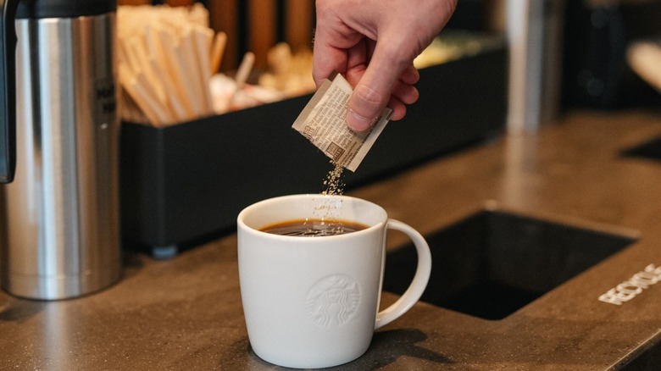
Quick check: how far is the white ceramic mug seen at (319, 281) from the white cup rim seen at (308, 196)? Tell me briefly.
Estimated: 7.6 cm.
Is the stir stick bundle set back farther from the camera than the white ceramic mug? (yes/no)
Yes
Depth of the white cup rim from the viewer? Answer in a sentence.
It's roughly 91.4 cm from the lens.
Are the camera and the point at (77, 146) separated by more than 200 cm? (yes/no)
No
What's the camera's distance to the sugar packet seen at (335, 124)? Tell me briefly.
Around 88.5 cm.
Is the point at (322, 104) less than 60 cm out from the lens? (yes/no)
No
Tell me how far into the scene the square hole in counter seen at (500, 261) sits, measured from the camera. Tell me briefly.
Roughly 116.6 cm.
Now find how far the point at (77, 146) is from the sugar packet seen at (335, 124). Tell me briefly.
Roughly 19.1 cm.
